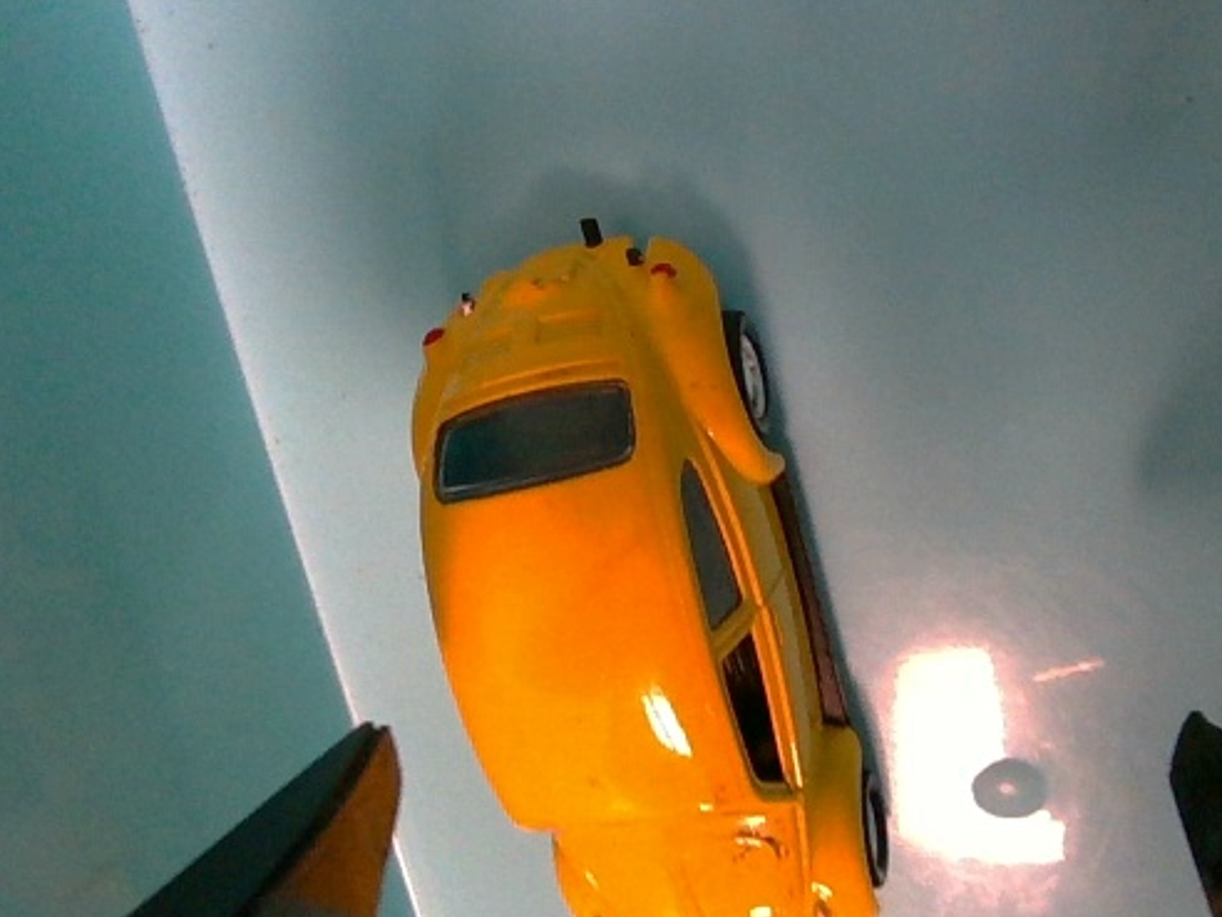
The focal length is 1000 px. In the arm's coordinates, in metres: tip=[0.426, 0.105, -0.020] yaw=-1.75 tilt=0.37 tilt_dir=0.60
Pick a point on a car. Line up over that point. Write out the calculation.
Car: at (634, 634)
Spot straight below the gripper: (792, 666)
Gap right in the picture ≈ -0.016 m
Gap up in the picture ≈ 0.007 m
Picture right, in the arm's axes = (cos(yaw), sin(yaw)) = (cos(-1.75), sin(-1.75)) = (-0.178, -0.984)
Picture up, in the arm's axes = (-sin(yaw), cos(yaw)) = (0.984, -0.178)
Move = gap right · picture right + gap up · picture up = -0.016 · (-0.178, -0.984) + 0.007 · (0.984, -0.178) = (0.010, 0.014) m
Target = tip + move = (0.426, 0.105) + (0.010, 0.014) = (0.436, 0.119) m
Length of the move = √(0.010² + 0.014²) = 0.017 m
Lined up already (within 0.02 m)? 0.017 < 0.02, so yes
